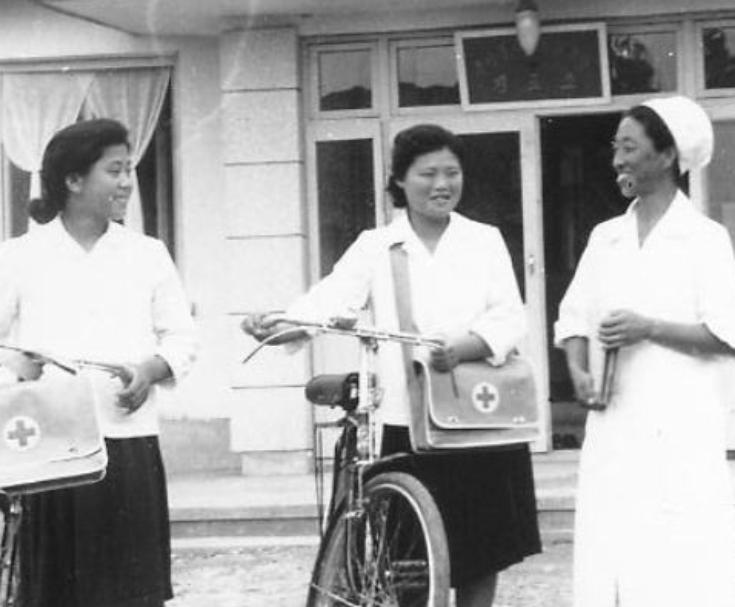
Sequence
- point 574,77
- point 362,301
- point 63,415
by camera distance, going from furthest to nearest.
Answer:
1. point 574,77
2. point 362,301
3. point 63,415

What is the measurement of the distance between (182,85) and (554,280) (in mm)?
4677

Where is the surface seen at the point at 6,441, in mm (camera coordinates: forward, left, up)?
(4045, 938, -360)

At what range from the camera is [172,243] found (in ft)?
34.3

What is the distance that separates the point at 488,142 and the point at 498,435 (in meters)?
5.72

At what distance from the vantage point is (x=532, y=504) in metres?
4.89

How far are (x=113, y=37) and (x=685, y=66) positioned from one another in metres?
3.68

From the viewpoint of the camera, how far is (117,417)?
436cm

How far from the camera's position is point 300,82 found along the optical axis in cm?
997

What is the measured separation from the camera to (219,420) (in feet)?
33.3

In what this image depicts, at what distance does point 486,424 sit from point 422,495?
363mm

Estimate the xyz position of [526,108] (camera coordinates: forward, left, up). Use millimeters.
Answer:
(9885, -1011, 1241)

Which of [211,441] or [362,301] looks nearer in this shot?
[362,301]

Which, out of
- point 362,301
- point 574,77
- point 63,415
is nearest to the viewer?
point 63,415

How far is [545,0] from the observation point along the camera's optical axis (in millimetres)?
9722

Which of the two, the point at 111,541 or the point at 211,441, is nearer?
the point at 111,541

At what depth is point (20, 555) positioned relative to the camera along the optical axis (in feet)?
14.2

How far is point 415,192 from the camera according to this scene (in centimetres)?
480

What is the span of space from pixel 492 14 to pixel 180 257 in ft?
8.48

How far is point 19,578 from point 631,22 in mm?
6616

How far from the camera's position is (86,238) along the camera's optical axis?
4.49 metres

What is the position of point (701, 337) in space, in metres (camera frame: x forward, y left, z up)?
(4.30, -0.92, -0.09)

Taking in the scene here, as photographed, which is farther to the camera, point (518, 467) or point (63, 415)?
point (518, 467)
